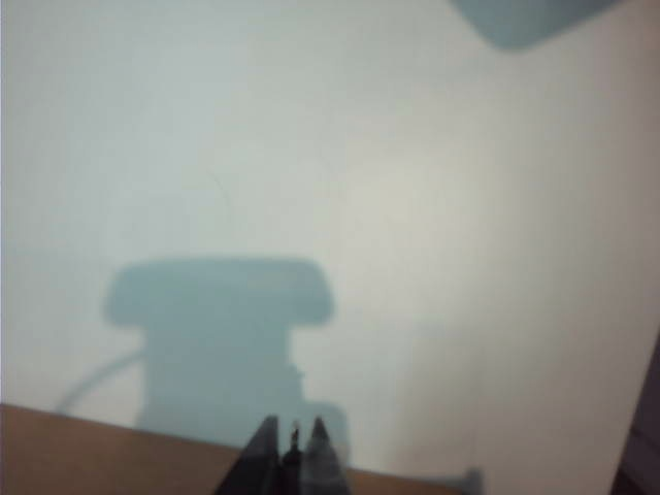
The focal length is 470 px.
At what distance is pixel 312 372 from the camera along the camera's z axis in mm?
184

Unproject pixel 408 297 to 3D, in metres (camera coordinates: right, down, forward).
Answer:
(0.027, 0.019, 0.183)

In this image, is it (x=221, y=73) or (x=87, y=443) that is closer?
(x=87, y=443)

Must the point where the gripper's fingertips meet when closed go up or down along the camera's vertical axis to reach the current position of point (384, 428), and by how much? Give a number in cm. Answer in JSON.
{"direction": "down", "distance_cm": 3.2}

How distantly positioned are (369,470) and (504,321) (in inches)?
3.10

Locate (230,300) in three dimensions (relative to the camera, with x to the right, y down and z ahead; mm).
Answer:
(-43, 20, 184)

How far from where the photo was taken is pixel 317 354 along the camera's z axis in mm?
184

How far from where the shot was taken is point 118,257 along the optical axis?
18.4 centimetres

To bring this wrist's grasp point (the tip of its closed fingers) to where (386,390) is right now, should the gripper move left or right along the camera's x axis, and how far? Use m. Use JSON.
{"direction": "right", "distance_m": 0.028}

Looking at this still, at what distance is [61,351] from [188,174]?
3.34 inches

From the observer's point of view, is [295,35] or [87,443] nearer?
[87,443]

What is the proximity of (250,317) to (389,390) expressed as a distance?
0.06m

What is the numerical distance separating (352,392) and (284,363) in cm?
2.9

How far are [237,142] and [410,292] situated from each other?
0.296ft

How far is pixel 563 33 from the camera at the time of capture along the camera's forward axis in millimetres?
184

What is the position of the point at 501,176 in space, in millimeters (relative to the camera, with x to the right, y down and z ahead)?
(64, -28, 184)

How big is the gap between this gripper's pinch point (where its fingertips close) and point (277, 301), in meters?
0.09

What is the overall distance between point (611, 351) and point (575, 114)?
0.305 ft

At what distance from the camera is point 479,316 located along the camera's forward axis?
0.601 ft

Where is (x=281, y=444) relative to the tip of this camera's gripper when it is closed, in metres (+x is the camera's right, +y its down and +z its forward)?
(-0.013, 0.039, 0.089)

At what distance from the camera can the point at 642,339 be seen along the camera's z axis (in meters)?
0.18

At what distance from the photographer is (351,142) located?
0.605 ft

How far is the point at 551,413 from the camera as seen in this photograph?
18.3cm

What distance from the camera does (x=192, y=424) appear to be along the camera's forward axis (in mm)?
184
